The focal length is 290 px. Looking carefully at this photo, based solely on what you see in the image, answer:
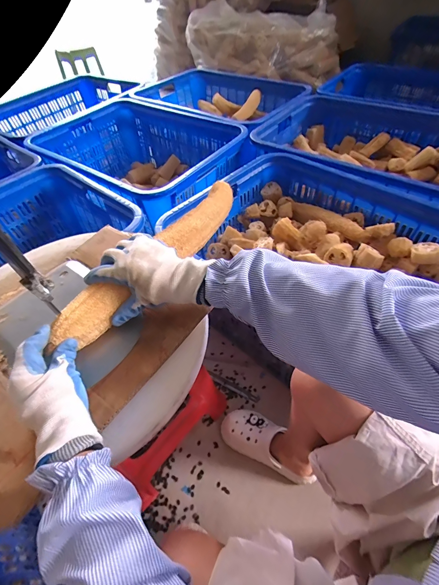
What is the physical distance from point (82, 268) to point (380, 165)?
1274 mm

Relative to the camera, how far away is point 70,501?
0.868 feet

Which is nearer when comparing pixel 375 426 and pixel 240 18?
pixel 375 426

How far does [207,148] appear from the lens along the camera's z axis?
1408 mm

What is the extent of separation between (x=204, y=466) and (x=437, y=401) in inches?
26.66

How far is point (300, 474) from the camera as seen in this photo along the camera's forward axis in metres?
0.695

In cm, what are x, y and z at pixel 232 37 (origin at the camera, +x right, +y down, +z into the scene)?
(9.3, -177.0, 201.6)

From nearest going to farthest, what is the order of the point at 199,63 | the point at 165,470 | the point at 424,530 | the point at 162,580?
the point at 162,580 < the point at 424,530 < the point at 165,470 < the point at 199,63

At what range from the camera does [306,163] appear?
97.6 cm

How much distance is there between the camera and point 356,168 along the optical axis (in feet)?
3.046

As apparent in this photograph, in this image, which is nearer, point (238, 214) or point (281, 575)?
point (281, 575)

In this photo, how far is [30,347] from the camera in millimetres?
354

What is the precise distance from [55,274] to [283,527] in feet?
2.547

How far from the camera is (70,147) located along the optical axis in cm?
142.5

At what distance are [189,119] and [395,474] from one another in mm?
1456

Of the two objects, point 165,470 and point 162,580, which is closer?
point 162,580

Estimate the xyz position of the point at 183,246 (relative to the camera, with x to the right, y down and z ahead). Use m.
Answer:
(-0.059, -0.075, 0.478)

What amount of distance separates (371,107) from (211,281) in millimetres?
1401

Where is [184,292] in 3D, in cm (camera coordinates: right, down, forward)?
(-4.8, 0.0, 39.7)

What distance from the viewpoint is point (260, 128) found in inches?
46.83

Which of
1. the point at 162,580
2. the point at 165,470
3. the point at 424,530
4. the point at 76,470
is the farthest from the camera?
the point at 165,470

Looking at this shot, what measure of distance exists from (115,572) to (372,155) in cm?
149.8

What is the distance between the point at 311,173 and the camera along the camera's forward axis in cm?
97.0
